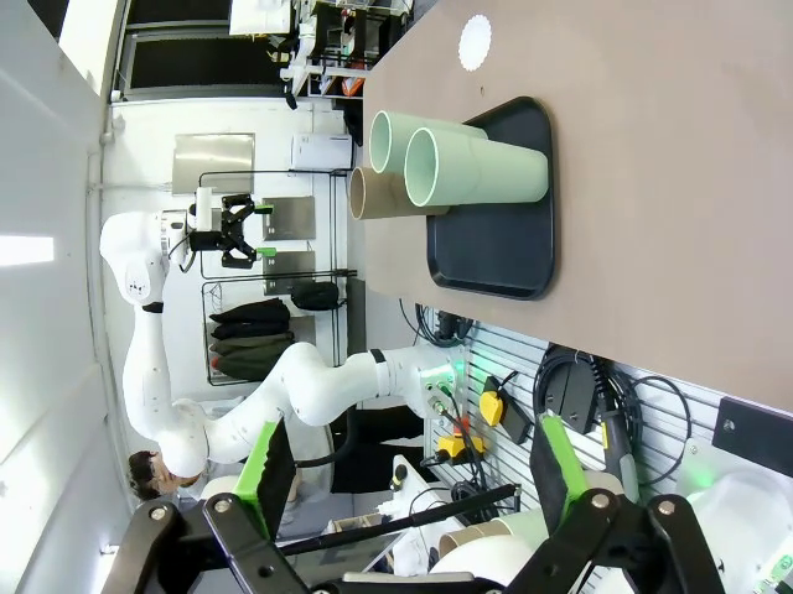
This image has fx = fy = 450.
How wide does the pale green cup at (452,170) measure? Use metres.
0.074
